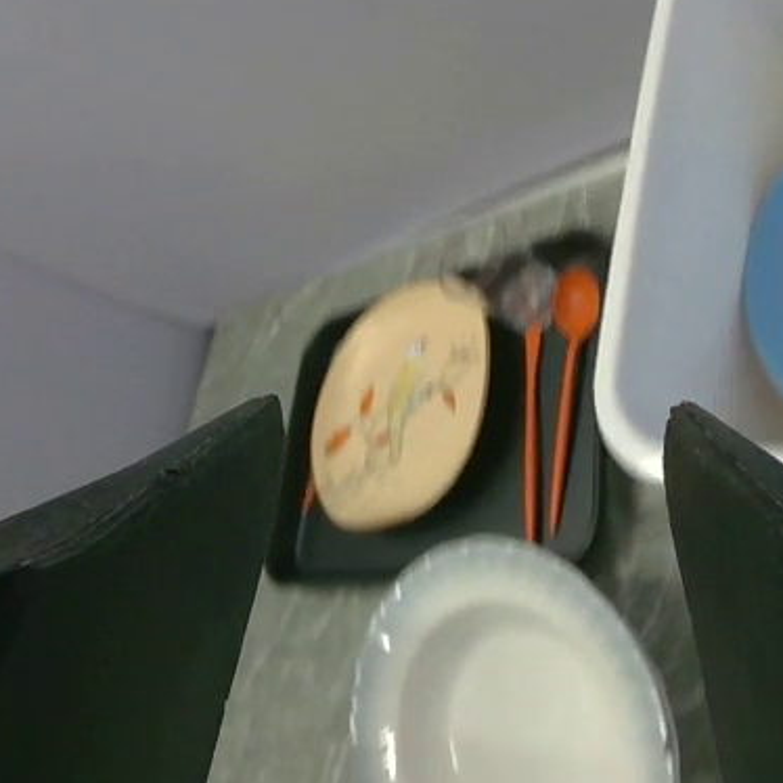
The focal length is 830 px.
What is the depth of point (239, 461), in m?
0.12
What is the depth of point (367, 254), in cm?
79.8
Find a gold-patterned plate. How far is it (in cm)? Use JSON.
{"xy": [400, 405], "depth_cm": 65.6}
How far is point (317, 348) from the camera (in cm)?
75.3
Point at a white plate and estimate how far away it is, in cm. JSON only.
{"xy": [507, 700], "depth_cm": 44.9}
